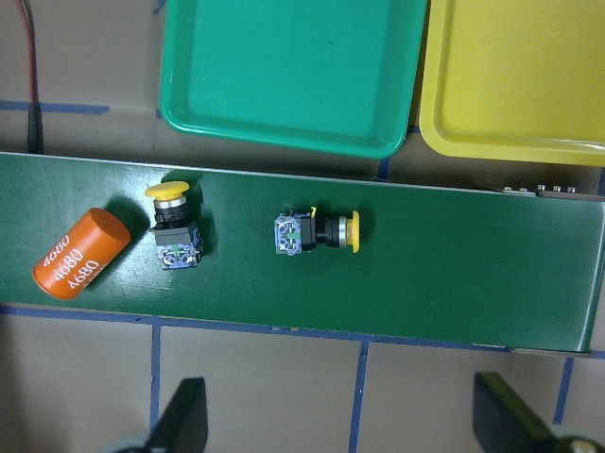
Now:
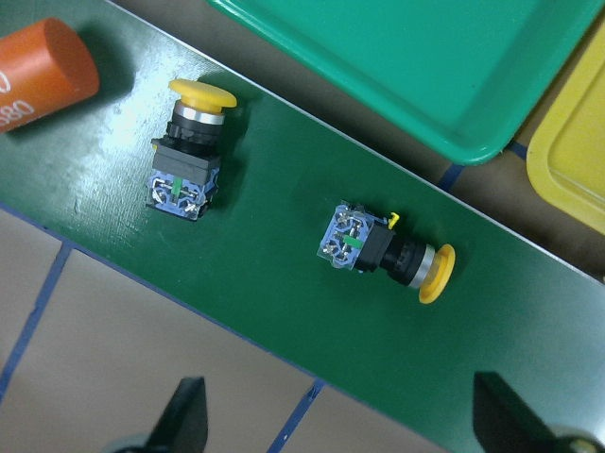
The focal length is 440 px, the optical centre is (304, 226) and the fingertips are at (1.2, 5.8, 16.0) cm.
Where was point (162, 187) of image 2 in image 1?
[167, 254]
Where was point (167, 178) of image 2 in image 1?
[168, 248]
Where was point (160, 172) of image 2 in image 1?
[162, 246]
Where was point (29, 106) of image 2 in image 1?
[95, 262]
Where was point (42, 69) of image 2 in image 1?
[97, 239]
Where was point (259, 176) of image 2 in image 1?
[224, 222]
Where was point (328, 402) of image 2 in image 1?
[376, 354]
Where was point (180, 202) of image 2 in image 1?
[182, 259]
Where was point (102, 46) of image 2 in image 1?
[125, 211]
